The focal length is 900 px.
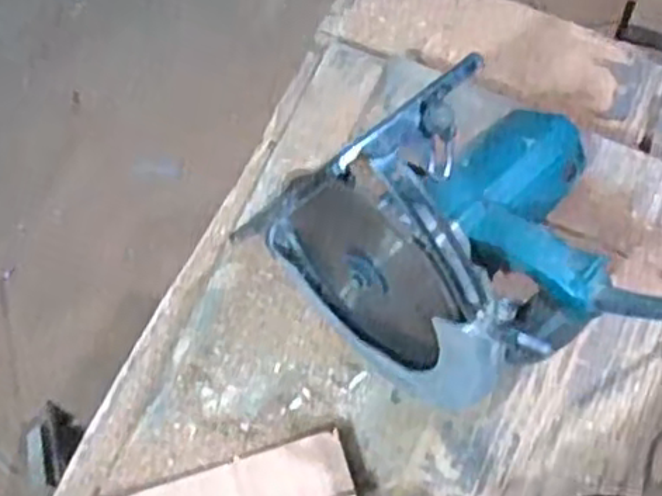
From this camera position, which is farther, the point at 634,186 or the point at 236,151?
the point at 236,151

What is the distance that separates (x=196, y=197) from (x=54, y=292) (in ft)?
1.08

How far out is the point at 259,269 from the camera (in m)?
0.76

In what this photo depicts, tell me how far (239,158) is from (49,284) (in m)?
0.44

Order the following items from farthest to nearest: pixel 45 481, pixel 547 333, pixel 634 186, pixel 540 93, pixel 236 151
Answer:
pixel 236 151 → pixel 45 481 → pixel 540 93 → pixel 634 186 → pixel 547 333

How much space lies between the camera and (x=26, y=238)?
68.23 inches

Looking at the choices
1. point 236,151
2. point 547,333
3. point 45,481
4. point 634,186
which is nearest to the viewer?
point 547,333

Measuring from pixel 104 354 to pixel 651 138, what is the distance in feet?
4.00

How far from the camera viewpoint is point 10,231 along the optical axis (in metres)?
1.73

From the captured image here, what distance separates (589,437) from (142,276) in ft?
3.91

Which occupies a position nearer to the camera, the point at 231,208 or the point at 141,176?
the point at 231,208

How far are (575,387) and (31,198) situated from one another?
1.29 metres

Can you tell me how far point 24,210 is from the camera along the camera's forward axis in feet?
5.68

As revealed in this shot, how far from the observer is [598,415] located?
2.317 feet

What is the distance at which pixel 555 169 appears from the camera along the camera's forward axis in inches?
26.20

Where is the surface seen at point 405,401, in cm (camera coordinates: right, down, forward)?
(5.9, 12.2, 71.6)

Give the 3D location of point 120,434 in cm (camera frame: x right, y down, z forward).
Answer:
(-17.5, 15.5, 74.9)

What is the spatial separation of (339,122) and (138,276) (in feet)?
3.40

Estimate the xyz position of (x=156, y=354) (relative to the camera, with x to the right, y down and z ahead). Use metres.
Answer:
(-0.150, 0.092, 0.776)

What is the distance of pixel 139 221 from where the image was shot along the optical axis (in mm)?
1746

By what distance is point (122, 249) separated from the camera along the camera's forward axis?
1743 mm

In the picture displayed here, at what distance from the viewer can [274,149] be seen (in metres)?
0.80
